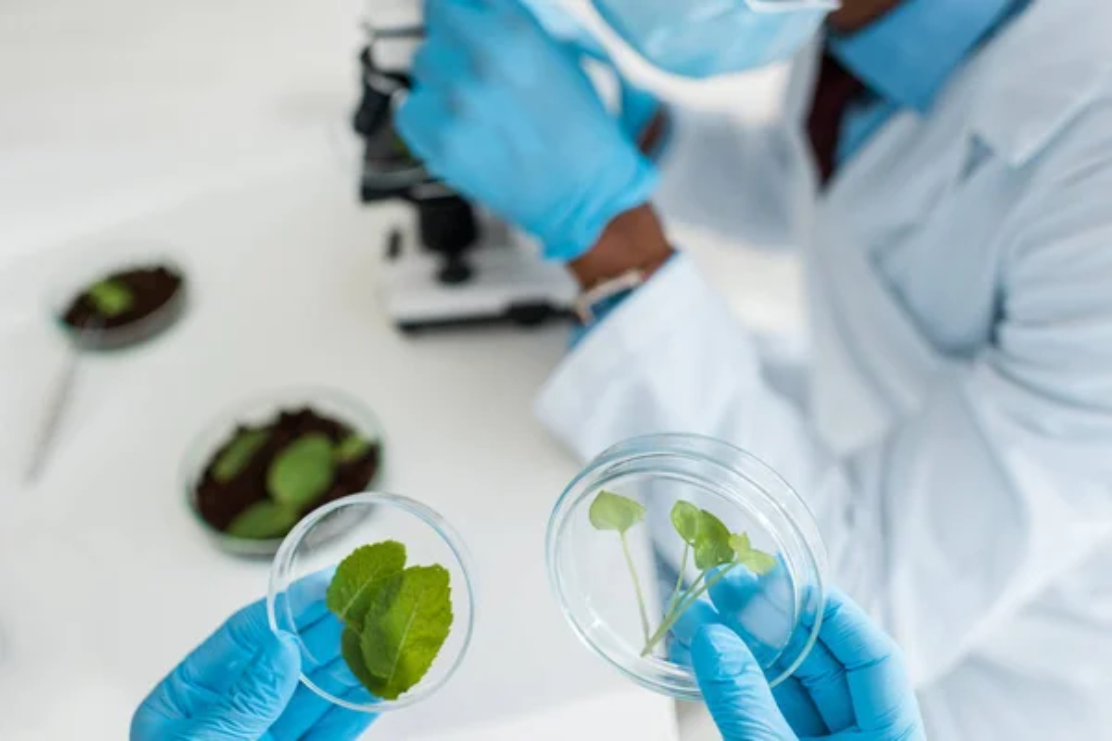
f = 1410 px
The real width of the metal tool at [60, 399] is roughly 11mm.
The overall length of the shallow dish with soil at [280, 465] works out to 104mm.
